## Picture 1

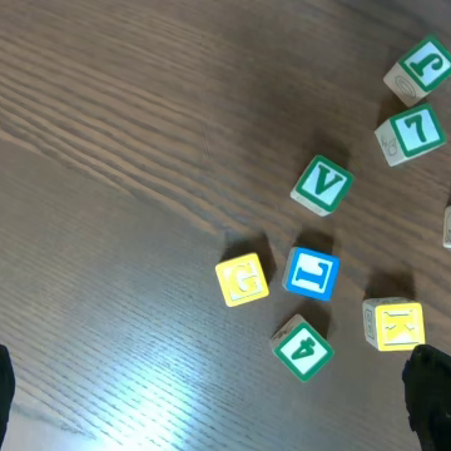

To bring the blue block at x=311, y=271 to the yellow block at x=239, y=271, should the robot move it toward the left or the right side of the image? left
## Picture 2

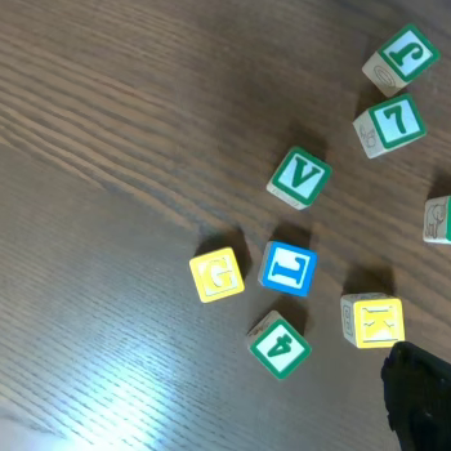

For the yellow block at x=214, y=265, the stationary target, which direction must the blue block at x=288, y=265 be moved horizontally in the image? left
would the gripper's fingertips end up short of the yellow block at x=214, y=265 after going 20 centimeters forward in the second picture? nope
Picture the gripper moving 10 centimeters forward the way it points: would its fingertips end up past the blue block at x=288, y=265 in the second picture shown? nope
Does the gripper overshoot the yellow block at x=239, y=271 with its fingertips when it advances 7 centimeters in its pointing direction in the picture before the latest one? nope
